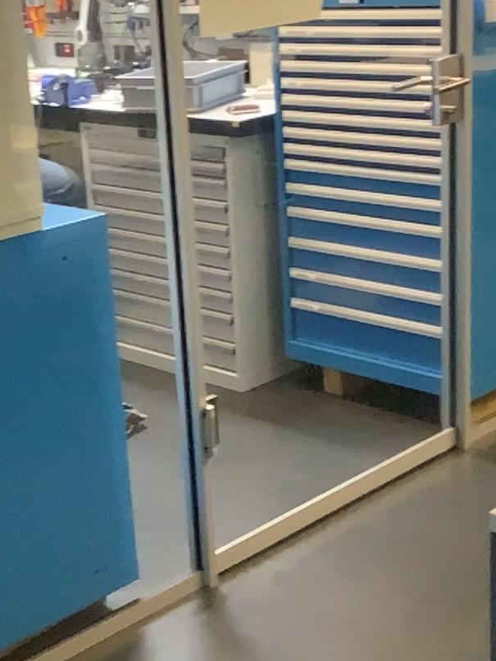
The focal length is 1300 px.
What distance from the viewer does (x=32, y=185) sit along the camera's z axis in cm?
256

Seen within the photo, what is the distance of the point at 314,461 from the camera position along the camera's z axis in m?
3.69

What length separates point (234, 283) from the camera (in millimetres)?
4230

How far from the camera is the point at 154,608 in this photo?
293 cm

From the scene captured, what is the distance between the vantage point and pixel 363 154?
12.6ft

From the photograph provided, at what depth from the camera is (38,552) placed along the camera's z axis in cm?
273

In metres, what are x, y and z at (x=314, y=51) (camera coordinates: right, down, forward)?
(0.20, -0.83, 3.88)

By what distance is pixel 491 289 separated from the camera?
150 inches

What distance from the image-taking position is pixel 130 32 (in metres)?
4.50

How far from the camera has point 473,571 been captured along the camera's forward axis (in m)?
3.08
